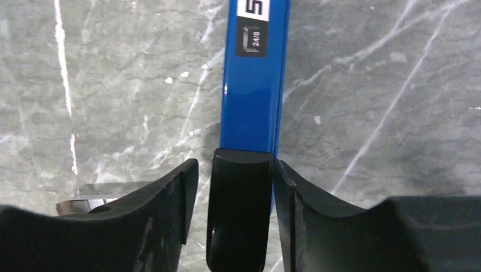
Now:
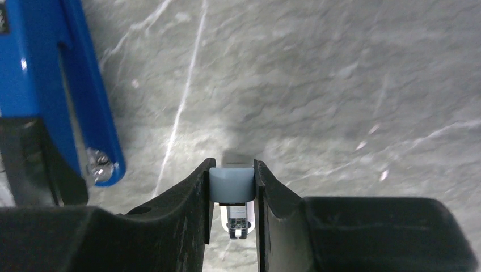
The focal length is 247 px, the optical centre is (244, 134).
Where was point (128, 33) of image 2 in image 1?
[329, 65]
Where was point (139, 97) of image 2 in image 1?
[316, 134]
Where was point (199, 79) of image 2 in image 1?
[394, 123]
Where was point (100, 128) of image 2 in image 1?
hidden
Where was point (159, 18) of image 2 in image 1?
[371, 54]
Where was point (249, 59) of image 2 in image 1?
[459, 110]
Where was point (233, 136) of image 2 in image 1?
[412, 189]
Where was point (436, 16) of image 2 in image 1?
out of view
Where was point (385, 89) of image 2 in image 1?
out of view
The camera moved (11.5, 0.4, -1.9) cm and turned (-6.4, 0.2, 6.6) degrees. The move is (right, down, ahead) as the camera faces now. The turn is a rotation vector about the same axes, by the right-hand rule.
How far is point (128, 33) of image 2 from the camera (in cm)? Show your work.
Same point in image 1: (329, 65)
Lens distortion: small
With the camera's turn undone = (329, 65) rotated by (6.4, -0.2, -6.6) degrees = (321, 24)
Shift in x = 321 - 128 = 193 px
Pixels from centre = 321 - 244 = 77 px
Depth = (focal length · move right - pixels from centre · move ahead) / shift = (247 · 11.5 - 77 · (-1.9)) / 193 = (2840.5 - (-146.3)) / 193 = 2986.8 / 193 = 15.5 cm
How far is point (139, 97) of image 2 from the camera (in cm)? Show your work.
Same point in image 1: (316, 134)
Lens distortion: small
With the camera's turn undone = (316, 134) rotated by (6.4, -0.2, -6.6) degrees = (314, 98)
Shift in x = 314 - 139 = 175 px
Pixels from centre = 314 - 244 = 70 px
Depth = (focal length · move right - pixels from centre · move ahead) / shift = (247 · 11.5 - 70 · (-1.9)) / 175 = (2840.5 - (-133)) / 175 = 2973.5 / 175 = 17.0 cm
